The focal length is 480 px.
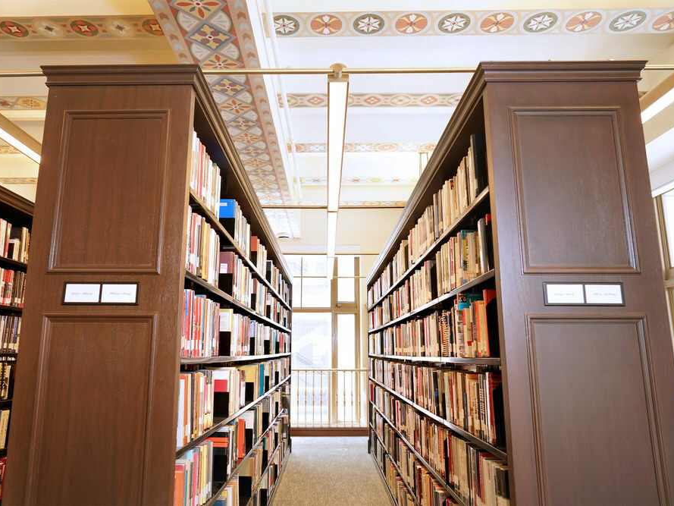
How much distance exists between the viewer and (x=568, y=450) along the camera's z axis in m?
1.54

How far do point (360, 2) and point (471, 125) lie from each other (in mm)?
1318

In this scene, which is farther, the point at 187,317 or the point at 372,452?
the point at 372,452

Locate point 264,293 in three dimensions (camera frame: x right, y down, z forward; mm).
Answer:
(-610, 339, 4060)

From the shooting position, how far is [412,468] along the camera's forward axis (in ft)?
10.8

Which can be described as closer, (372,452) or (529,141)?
(529,141)

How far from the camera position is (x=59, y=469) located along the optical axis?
150 centimetres

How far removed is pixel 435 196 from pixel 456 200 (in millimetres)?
436

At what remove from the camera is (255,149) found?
12.8 ft

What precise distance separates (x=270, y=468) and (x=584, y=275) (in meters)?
3.28

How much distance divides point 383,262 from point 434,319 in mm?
2507

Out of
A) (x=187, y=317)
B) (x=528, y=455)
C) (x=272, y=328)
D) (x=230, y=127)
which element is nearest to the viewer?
(x=528, y=455)

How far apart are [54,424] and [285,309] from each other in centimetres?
432

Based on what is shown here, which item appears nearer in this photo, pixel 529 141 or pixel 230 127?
pixel 529 141

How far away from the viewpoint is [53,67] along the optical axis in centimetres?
176

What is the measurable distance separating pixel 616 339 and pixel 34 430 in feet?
6.23

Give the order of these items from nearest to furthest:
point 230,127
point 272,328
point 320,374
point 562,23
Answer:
point 562,23
point 230,127
point 272,328
point 320,374

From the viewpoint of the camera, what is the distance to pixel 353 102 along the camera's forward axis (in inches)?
154

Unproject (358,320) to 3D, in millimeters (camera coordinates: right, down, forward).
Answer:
(352, 1129, 8095)

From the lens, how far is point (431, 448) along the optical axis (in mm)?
2689

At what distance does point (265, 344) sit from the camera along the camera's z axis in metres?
3.96

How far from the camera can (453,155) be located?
92.3 inches

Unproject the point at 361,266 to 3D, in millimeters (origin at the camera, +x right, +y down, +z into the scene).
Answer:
(407, 230, 8183)
